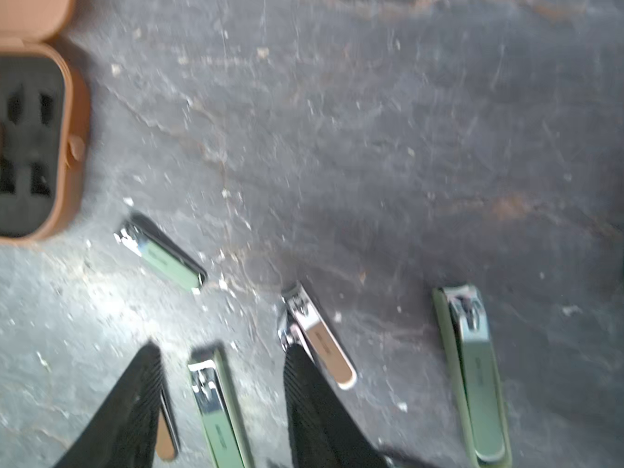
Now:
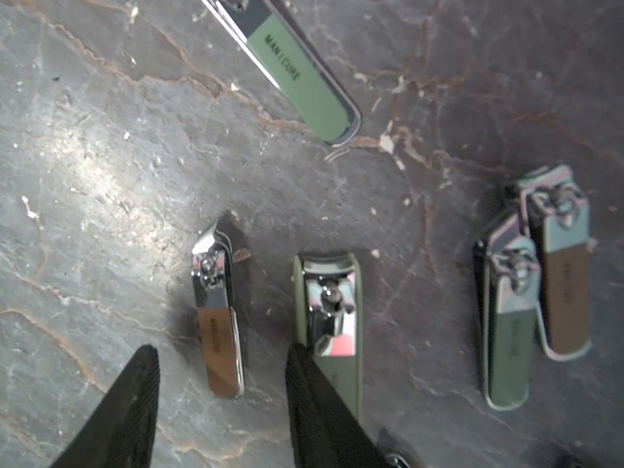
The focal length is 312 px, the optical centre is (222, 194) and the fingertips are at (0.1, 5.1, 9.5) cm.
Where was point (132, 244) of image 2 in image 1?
[101, 368]
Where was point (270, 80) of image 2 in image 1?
[156, 266]
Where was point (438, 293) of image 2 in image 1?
[272, 363]
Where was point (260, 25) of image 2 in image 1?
[144, 246]
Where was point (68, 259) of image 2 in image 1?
[66, 386]
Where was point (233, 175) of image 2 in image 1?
[151, 317]
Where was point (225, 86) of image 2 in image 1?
[137, 271]
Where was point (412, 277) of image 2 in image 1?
[256, 355]
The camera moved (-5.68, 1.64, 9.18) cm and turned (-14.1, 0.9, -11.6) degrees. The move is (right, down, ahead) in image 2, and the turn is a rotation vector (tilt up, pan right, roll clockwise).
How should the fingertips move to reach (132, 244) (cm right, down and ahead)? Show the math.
Match in image 1: (101, 368)
Lens distortion: small
Corrected for the turn = (101, 368) rotated by (14.1, -0.9, 11.6) degrees = (84, 254)
Parallax in x = 84 - 132 = -48 px
Pixels from centre = 84 - 222 = -138 px
Depth = (focal length · move right - pixels from centre · move ahead) / parallax = (312 · (-5.68) - (-138) · 9.18) / (-48) = (-1772.16 - (-1266.84)) / (-48) = -505.32 / (-48) = 10.5 cm
Right of the camera ≈ -3.0 cm
Down from the camera ≈ 1.5 cm
Offset = (right, down, depth) - fingertips = (-3.0, 1.5, 10.5) - (0.1, 5.1, 9.5) = (-3.1, -3.6, 1.0) cm
Between the fingers? no
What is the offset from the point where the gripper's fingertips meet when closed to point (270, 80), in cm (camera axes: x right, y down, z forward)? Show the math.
Match in image 1: (156, 266)
Lens distortion: small
Corrected for the turn = (156, 266) rotated by (14.1, -0.9, 11.6) degrees = (147, 174)
Parallax in x = 147 - 270 = -123 px
Pixels from centre = 147 - 222 = -75 px
Depth = (focal length · move right - pixels from centre · move ahead) / parallax = (312 · (-5.68) - (-75) · 9.18) / (-123) = (-1772.16 - (-688.5)) / (-123) = -1083.66 / (-123) = 8.8 cm
Right of the camera ≈ 1.4 cm
Down from the camera ≈ -3.0 cm
Offset = (right, down, depth) - fingertips = (1.4, -3.0, 8.8) - (0.1, 5.1, 9.5) = (1.3, -8.1, -0.7) cm
Between the fingers? no
